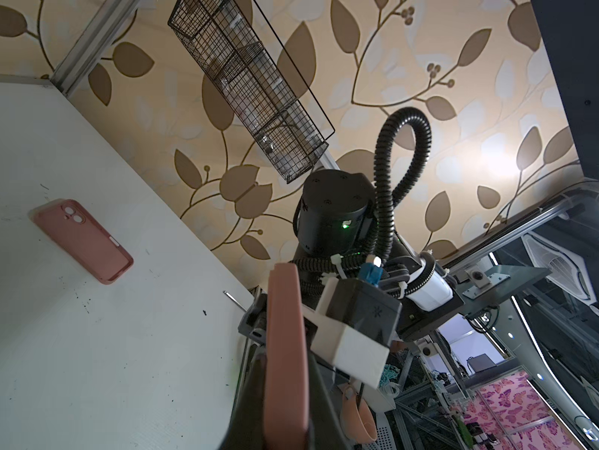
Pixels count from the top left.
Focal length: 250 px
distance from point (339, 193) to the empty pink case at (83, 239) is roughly four hundred forty-six millimetres
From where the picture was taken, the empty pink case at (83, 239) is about four hundred four millimetres away.
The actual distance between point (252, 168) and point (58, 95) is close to four hundred sixty-three millimetres.
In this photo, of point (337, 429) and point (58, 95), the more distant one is point (58, 95).
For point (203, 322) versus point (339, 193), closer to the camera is point (339, 193).
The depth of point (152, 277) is four hundred eighty-nine millimetres.
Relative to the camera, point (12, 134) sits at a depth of four hundred one millimetres.
